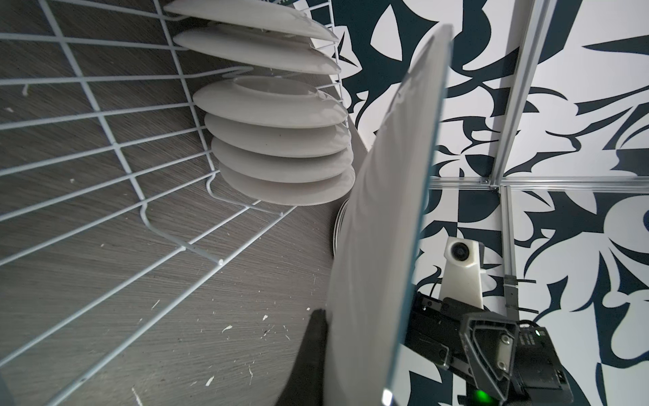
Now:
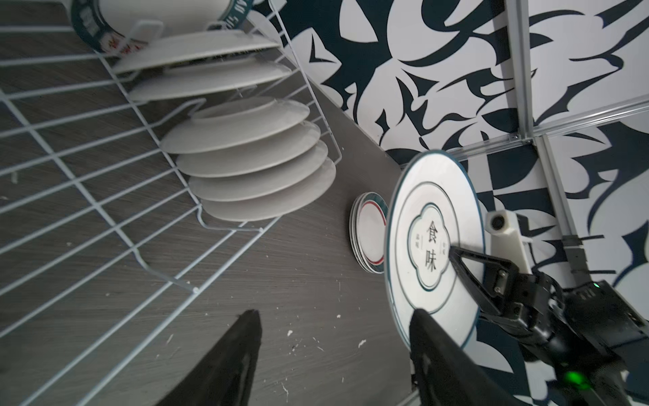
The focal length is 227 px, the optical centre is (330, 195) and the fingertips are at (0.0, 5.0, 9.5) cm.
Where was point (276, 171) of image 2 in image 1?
[304, 163]
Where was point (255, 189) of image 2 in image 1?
[279, 174]
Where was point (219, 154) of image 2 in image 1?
[252, 129]
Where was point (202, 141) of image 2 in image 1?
[239, 111]
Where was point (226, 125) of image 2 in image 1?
[266, 102]
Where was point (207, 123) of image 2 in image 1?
[248, 94]
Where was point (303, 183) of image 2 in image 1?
[324, 182]
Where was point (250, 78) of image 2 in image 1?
[298, 63]
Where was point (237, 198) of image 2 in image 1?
[261, 177]
